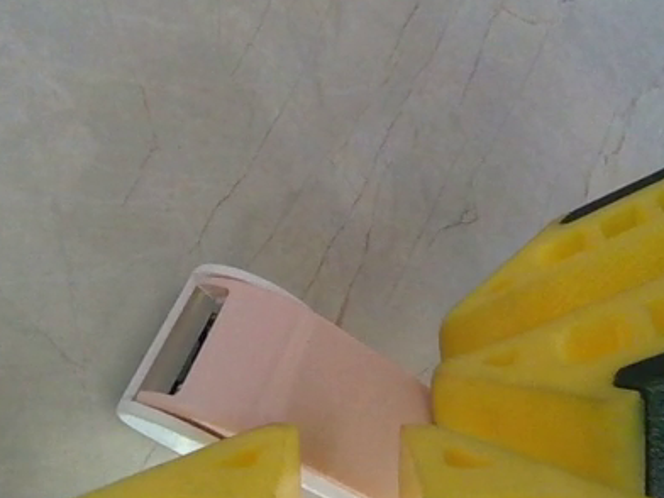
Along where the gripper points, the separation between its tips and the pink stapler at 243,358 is 1.1 centimetres.
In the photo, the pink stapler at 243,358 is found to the left of the gripper.
